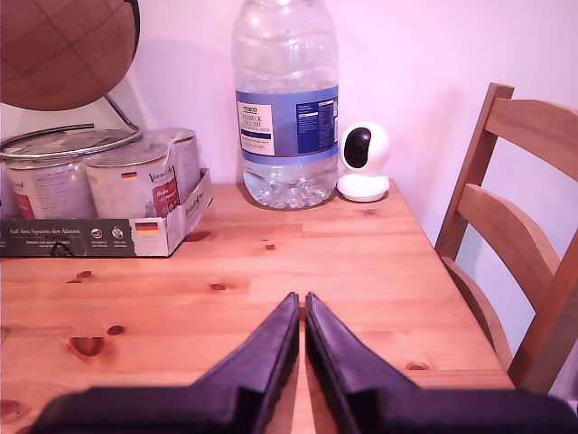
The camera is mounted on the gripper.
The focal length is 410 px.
Work out how far the surface at (x=465, y=77) is from the surface at (x=268, y=326). Measure in centimeters. 67.1 centimetres.
What distance separates the wooden chair @ (x=514, y=235) from the camera? Measure in centimeters. 47.1 centimetres.
Report the depth value at the surface at (x=178, y=382). Measure in centimeters. 30.9 centimetres.
The surface at (x=1, y=255) or the surface at (x=446, y=199), which one's closer? The surface at (x=1, y=255).
Between the wooden chair @ (x=514, y=235) and the surface at (x=123, y=160), what's the distance? Measure in centimeters. 46.2 centimetres.
How far into the scene is the surface at (x=101, y=182), counting from the camera? Measure in centimeters. 48.1 centimetres.
Check which of the surface at (x=123, y=160) and the surface at (x=465, y=77) is farther from the camera. The surface at (x=465, y=77).
What depth does the camera see the surface at (x=268, y=326) at? Measure in centimeters. 10.5 centimetres.
